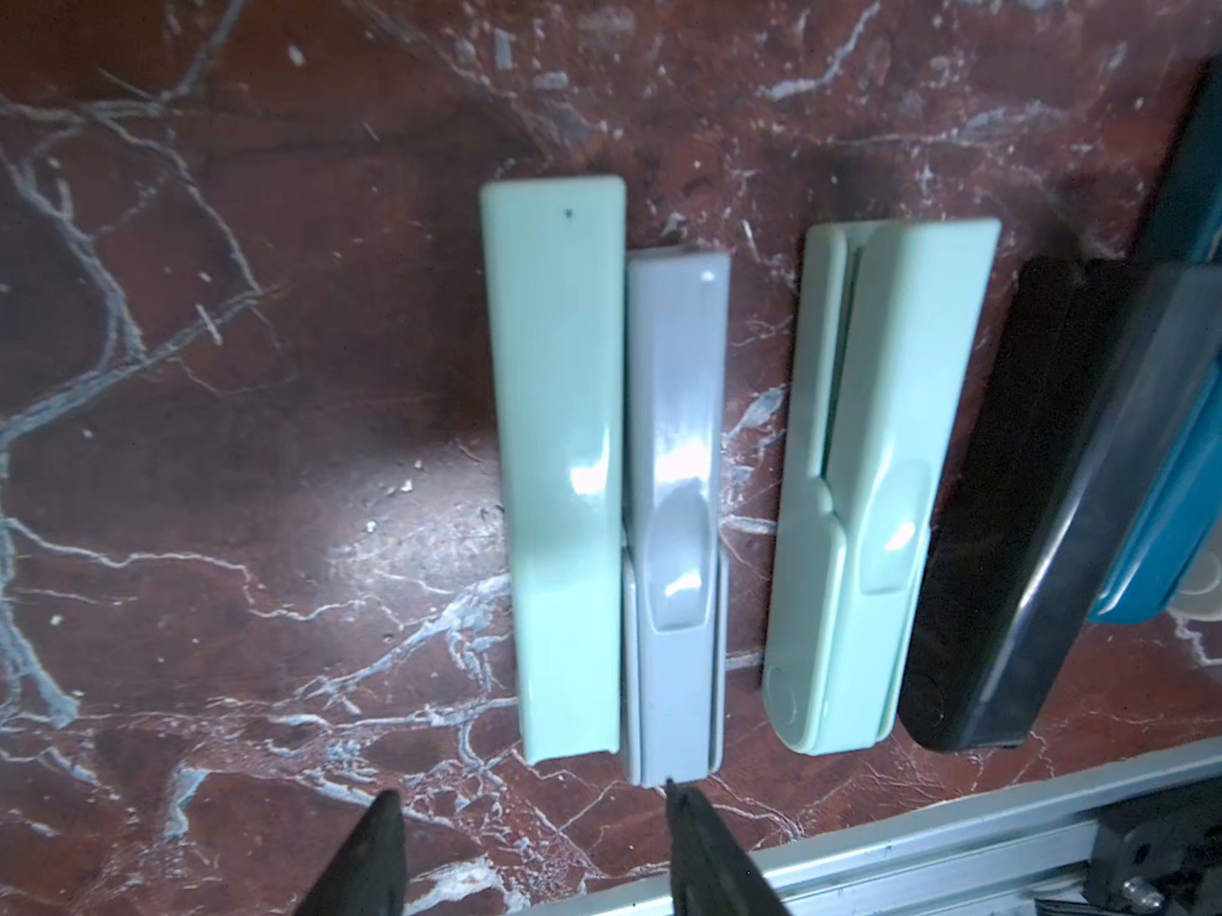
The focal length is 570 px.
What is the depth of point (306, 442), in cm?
14.8
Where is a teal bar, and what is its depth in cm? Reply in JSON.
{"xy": [552, 223], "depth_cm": 10.5}
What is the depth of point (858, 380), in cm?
13.2
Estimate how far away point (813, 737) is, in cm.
16.5
